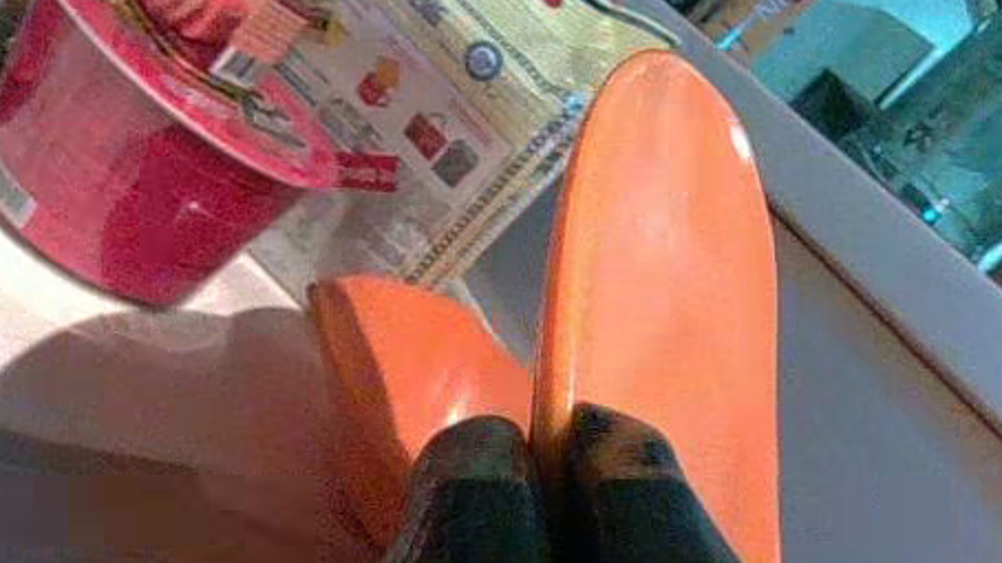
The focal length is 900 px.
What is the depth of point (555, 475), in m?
0.088
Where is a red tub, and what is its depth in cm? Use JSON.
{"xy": [135, 175], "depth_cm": 31.9}
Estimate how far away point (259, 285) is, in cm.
45.3
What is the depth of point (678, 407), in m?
0.192
